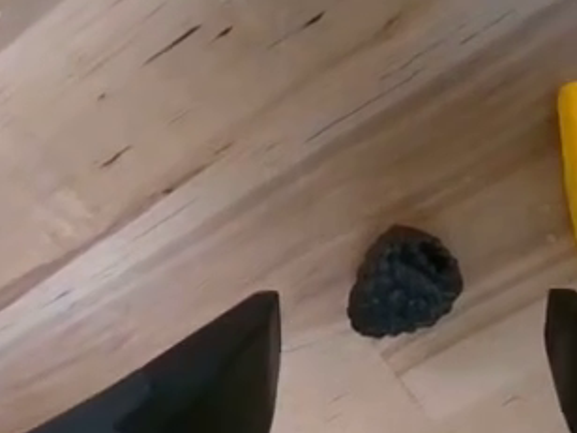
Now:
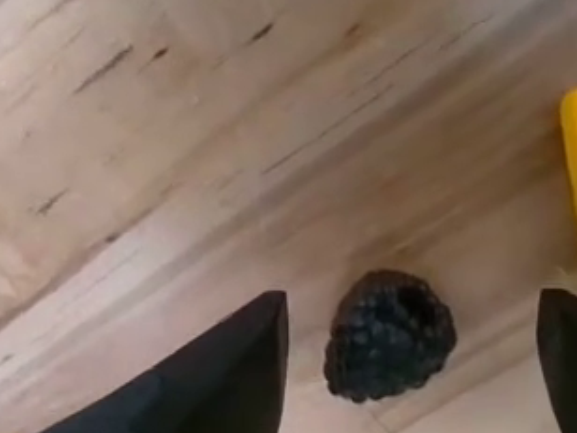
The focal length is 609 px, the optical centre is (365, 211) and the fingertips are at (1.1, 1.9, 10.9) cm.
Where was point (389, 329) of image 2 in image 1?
[411, 273]
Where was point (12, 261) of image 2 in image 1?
[76, 208]
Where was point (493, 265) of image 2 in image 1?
[497, 226]
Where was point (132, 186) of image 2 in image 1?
[185, 147]
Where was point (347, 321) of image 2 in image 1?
[374, 265]
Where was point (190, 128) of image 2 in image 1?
[244, 98]
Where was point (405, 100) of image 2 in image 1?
[429, 84]
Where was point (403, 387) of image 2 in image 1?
[418, 324]
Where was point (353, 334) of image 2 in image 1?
[378, 276]
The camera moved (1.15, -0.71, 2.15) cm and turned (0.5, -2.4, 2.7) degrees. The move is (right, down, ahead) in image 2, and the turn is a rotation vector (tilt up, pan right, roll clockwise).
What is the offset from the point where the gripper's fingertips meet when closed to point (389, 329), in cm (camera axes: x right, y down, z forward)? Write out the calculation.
Match in image 1: (411, 273)
Lens distortion: small
Corrected for the turn = (411, 273) rotated by (-0.5, 2.4, -2.7) degrees = (440, 276)
Disparity in y = 276 - 329 = -53 px
Pixels from centre = 276 - 211 = 65 px
Depth = (focal length × move down - pixels from centre × move ahead) / disparity = (609 × (-0.71) - 65 × 2.15) / (-53) = (-432.39 - 139.75) / (-53) = -572.14 / (-53) = 10.8 cm
Right of the camera = (x - centre x) × depth / focal length = (389 - 365) × 10.8 / 609 = 0.4 cm
Down from the camera = (y - centre y) × depth / focal length = (329 - 211) × 10.8 / 609 = 2.1 cm
From the fingertips = (right, down, depth) - fingertips = (0.4, 2.1, 10.8) - (1.1, 1.9, 10.9) = (-0.7, 0.2, -0.1) cm
Between the fingers? yes
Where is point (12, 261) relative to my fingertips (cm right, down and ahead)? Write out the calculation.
Match in image 1: (76, 208)
Lens distortion: small
Corrected for the turn = (76, 208) rotated by (-0.5, 2.4, -2.7) degrees = (107, 226)
Disparity in x = 107 - 12 = 95 px
Pixels from centre = 107 - 365 = -258 px
Depth = (focal length × move right - pixels from centre × move ahead) / disparity = (609 × 1.15 - (-258) × 2.15) / 95 = (700.35 - (-554.7)) / 95 = 1255.05 / 95 = 13.2 cm
Right of the camera = (x - centre x) × depth / focal length = (12 - 365) × 13.2 / 609 = -7.7 cm
Down from the camera = (y - centre y) × depth / focal length = (261 - 211) × 13.2 / 609 = 1.1 cm
From the fingertips = (right, down, depth) - fingertips = (-7.7, 1.1, 13.2) - (1.1, 1.9, 10.9) = (-8.8, -0.8, 2.3) cm
Between the fingers? no
